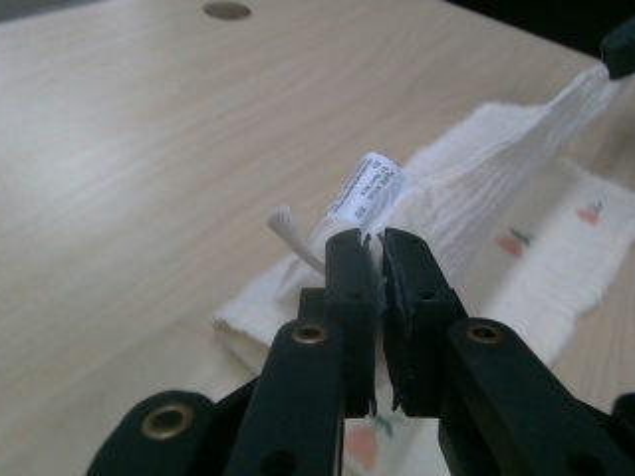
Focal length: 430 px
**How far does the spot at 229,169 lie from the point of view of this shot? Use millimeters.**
283

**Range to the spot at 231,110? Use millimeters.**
329

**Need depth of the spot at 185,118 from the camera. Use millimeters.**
317

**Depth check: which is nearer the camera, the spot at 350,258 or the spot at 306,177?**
spot at 350,258

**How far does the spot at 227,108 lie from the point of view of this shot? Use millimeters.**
330

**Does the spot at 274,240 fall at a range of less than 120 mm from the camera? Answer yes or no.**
No

